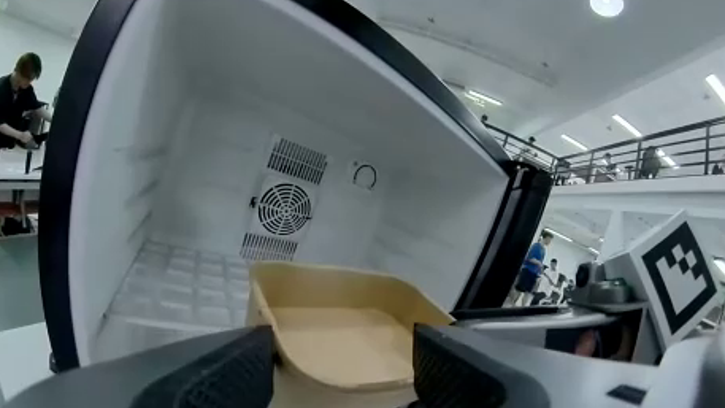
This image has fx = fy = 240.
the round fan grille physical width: 8.0 centimeters
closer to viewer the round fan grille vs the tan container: the tan container
